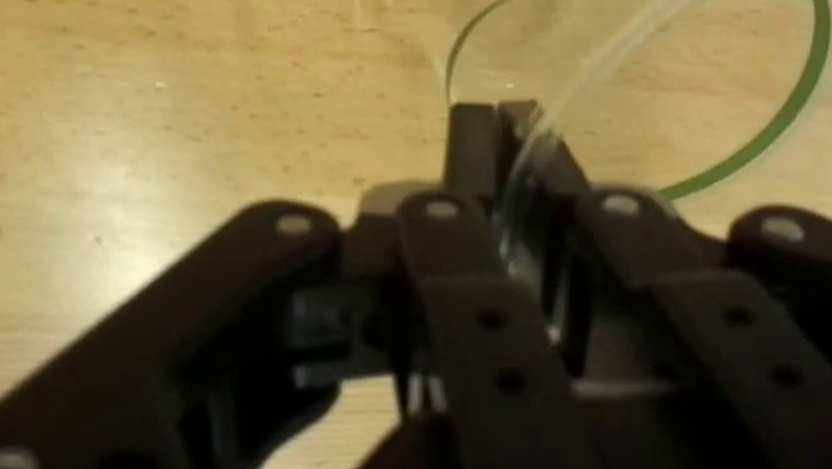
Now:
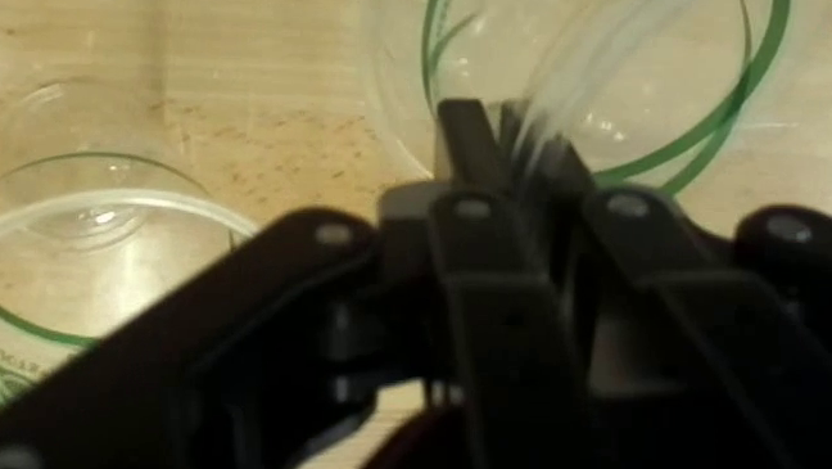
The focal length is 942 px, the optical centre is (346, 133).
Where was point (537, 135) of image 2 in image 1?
moved
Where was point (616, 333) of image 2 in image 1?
on the gripper
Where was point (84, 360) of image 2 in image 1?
on the gripper
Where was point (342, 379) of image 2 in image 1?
on the gripper
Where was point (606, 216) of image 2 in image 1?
on the gripper
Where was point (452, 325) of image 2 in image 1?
on the gripper
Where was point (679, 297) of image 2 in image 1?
on the gripper
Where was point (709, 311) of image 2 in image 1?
on the gripper
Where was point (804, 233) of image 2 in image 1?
on the gripper
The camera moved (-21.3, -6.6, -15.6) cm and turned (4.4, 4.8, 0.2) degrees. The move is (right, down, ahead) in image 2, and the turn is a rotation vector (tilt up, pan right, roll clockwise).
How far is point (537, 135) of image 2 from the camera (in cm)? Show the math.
In image 1: it moved, so can't triangulate
Depth ~ 15.1 cm
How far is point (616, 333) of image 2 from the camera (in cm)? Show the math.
In image 1: it moves with the camera, so can't triangulate
Depth ~ 11.3 cm
